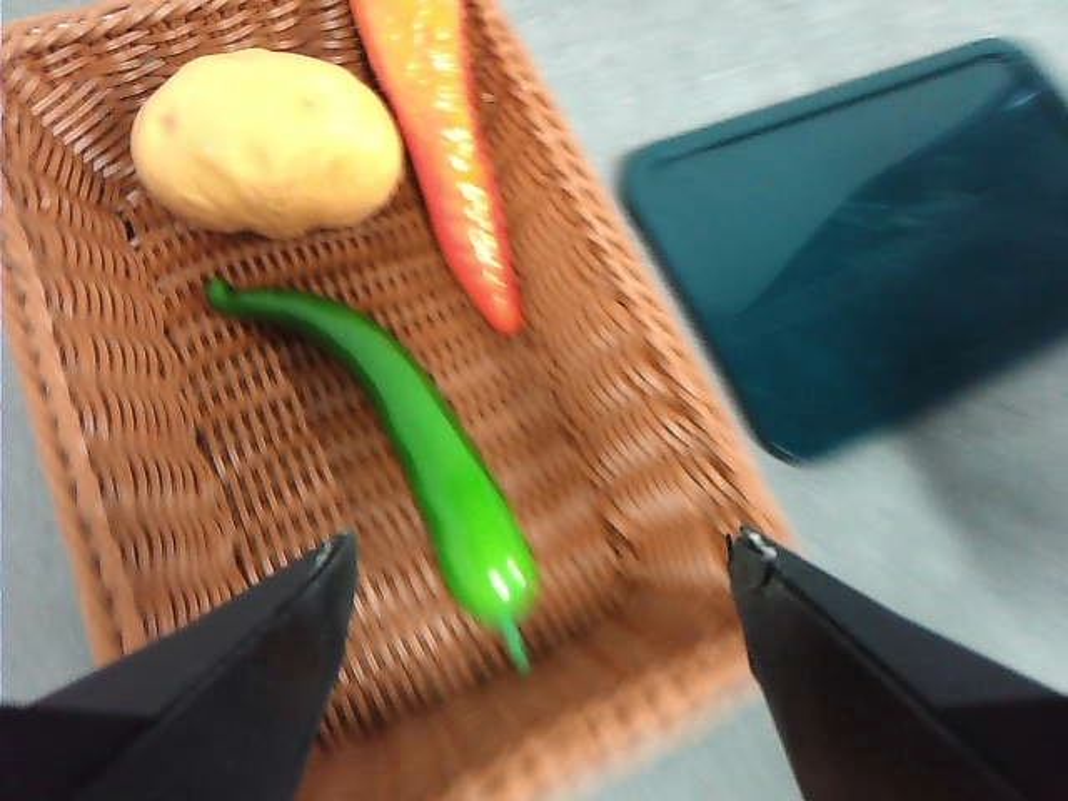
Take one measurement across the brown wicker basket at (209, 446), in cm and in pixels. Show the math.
Physical size ≈ 19.6 cm
Edge pixels: (47, 470), (661, 304)
Apparent size = √((661 − 47)² + (470 − 304)²) = 636 px
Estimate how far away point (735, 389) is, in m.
0.33
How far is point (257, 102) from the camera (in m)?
0.26
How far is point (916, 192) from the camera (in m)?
0.38
